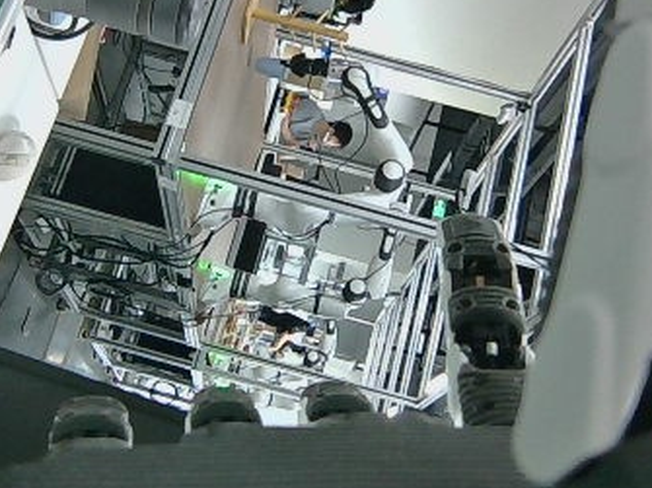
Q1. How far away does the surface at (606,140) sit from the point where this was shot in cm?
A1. The camera is 8.8 centimetres from the surface at (606,140).

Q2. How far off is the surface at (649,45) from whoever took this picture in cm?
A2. Maybe 8.4 centimetres.

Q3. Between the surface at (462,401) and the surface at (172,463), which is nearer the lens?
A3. The surface at (172,463), I think.

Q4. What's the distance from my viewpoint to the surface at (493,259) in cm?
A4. I'd estimate 21.4 centimetres.

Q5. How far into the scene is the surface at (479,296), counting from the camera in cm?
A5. The depth is 20.6 centimetres.

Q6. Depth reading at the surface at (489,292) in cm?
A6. Estimated at 20.6 centimetres.

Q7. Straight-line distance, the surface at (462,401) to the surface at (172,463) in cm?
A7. It's about 9.8 centimetres.

